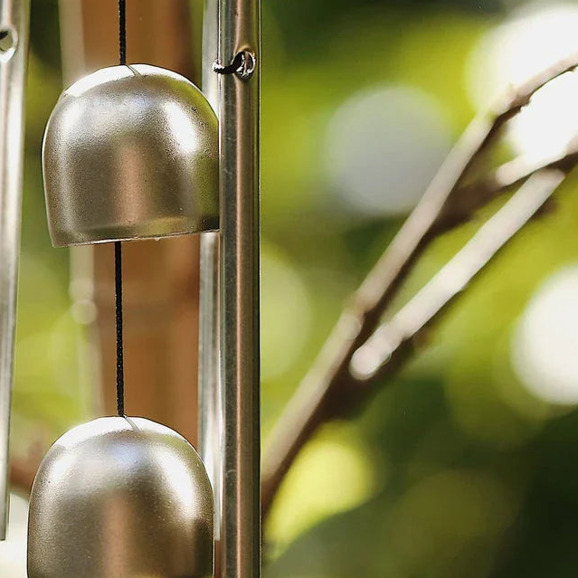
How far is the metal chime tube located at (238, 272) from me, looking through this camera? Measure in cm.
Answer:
42.6
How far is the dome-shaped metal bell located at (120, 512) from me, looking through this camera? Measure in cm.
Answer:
40.3
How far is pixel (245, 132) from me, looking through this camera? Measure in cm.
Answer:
42.7
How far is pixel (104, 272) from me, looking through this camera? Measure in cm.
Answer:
61.1
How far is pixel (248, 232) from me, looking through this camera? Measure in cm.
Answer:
42.7
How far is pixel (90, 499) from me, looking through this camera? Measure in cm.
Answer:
40.5
